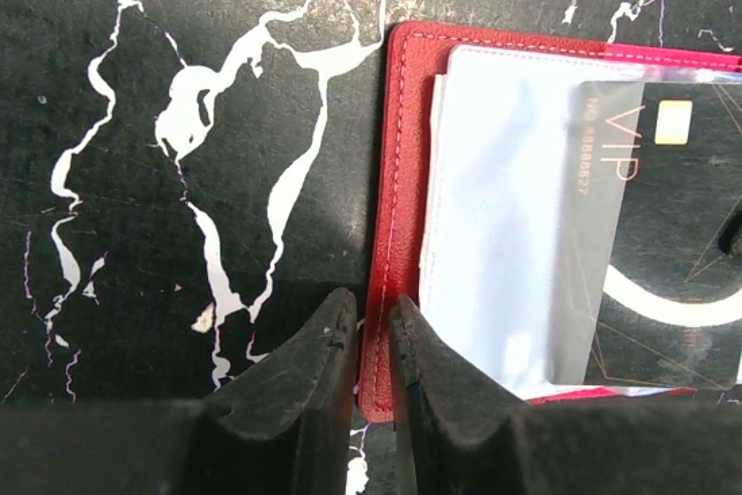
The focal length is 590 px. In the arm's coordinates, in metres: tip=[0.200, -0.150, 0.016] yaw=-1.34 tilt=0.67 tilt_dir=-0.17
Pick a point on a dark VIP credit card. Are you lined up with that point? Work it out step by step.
Dark VIP credit card: at (669, 162)
Spot straight below the gripper: (368, 305)
Error right in the image: about 0.079 m
Error up in the image: about 0.035 m
Image right, in the arm's axes = (cos(yaw), sin(yaw)) = (cos(-1.34), sin(-1.34)) = (0.229, -0.973)
Image up, in the arm's axes = (-sin(yaw), cos(yaw)) = (0.973, 0.229)
Move = error right * image right + error up * image up = 0.079 * (0.229, -0.973) + 0.035 * (0.973, 0.229) = (0.052, -0.069) m
New position = tip + move = (0.200, -0.150) + (0.052, -0.069) = (0.252, -0.219) m
Length of the move = sqrt(0.052^2 + (-0.069)^2) = 0.086 m
Lined up (within 0.02 m)? 0.086 >= 0.02, so no
